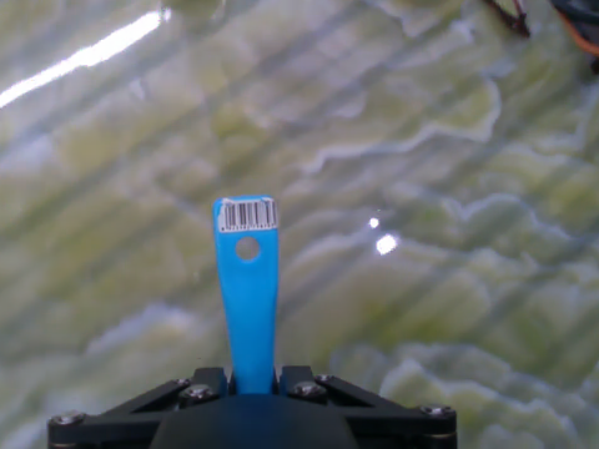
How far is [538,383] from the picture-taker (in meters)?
0.348

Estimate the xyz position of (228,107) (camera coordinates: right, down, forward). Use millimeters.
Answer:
(-42, -69, 330)

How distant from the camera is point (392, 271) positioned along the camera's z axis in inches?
13.31

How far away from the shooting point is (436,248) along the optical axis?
1.135ft

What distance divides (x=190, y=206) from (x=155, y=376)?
9.5cm

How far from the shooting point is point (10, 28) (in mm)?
308

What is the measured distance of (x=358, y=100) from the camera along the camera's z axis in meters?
0.348

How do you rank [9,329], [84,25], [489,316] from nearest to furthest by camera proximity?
[9,329] < [84,25] < [489,316]

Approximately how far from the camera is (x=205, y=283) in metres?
0.313

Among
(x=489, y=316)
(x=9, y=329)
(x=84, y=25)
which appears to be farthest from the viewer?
(x=489, y=316)

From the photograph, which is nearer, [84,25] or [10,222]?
[10,222]

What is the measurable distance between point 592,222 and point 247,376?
301 mm

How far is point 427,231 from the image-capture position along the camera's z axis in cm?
34.6

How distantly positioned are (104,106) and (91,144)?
0.075ft

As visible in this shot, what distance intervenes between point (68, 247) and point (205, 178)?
0.084 metres

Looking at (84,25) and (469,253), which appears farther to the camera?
(469,253)

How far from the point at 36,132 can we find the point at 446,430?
26.9cm

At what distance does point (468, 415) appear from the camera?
33.6 centimetres

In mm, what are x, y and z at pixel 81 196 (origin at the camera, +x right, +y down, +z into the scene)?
(-120, -15, 304)

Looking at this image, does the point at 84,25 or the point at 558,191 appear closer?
the point at 84,25

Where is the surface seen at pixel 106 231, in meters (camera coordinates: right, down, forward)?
(-0.106, 0.004, 0.305)

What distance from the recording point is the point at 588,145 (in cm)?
37.8

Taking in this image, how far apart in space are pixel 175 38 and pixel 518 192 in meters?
0.231
